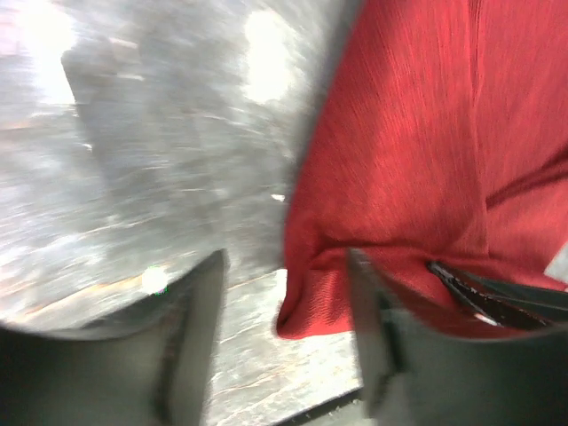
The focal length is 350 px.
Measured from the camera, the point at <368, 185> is 17 cm away.
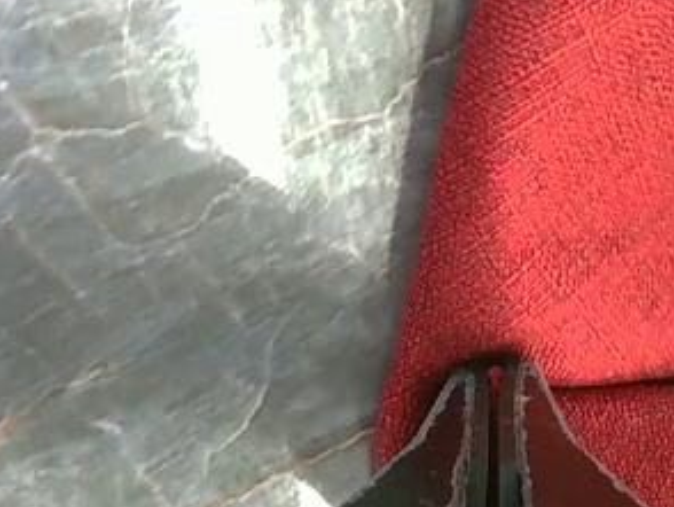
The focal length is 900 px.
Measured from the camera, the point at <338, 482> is 15 cm away.
